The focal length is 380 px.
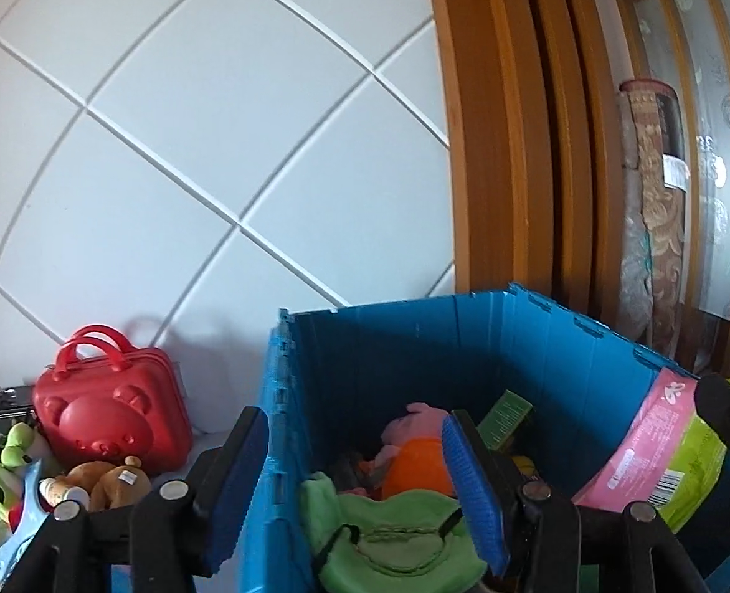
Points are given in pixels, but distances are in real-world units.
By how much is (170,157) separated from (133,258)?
0.20 metres

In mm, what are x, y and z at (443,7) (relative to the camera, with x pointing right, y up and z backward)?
(160, 582, -595)

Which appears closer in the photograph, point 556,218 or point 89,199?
point 89,199

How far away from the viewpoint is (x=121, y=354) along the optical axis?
1.727 ft

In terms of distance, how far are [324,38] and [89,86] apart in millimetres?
467

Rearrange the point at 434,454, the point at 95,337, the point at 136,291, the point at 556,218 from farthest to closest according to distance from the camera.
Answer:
the point at 556,218, the point at 136,291, the point at 95,337, the point at 434,454

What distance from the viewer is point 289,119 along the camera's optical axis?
25.52 inches

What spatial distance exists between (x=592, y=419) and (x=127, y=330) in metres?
0.78

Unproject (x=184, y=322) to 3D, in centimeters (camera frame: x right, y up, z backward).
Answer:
(-34.0, -4.5, -66.5)

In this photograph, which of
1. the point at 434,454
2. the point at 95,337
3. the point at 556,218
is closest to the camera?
the point at 434,454

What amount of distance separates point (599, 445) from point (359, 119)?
675mm

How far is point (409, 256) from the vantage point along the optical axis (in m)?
0.78

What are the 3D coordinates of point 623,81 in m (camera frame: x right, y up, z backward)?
(0.804, 0.682, -0.848)

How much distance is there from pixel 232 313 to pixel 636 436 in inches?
25.91

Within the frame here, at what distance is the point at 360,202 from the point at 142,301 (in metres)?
0.46

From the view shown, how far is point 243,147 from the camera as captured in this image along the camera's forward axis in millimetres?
635

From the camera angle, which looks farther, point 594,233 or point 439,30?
point 594,233

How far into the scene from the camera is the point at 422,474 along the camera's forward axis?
404 mm

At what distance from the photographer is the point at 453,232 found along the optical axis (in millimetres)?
788

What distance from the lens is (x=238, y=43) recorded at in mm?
583

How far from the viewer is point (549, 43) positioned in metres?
0.63

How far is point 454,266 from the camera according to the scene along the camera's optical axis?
2.645 feet

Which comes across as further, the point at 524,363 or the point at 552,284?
the point at 552,284
